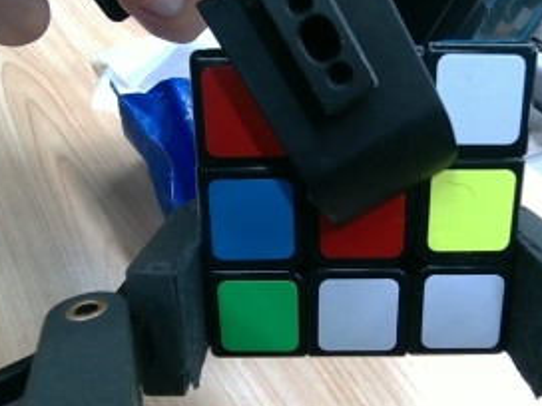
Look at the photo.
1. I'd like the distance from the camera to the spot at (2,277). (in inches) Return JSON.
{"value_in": 6.7}
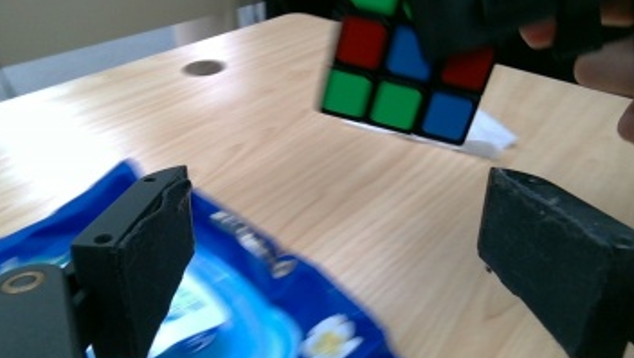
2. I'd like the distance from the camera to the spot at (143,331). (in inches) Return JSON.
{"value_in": 2.7}
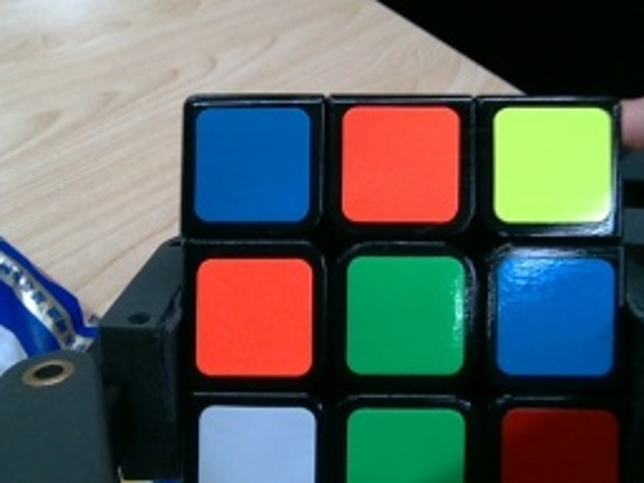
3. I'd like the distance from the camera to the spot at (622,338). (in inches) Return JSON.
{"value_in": 2.6}
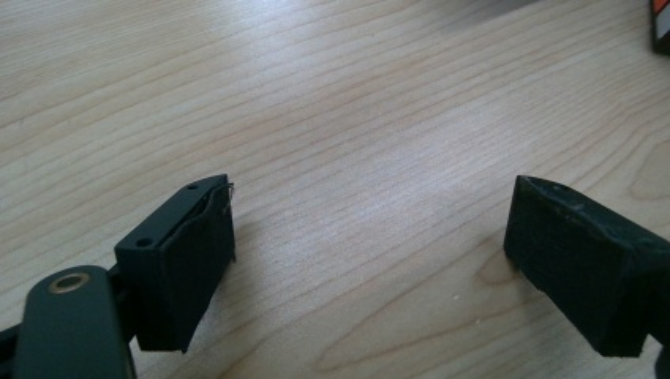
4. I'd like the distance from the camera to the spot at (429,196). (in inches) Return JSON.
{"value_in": 4.3}
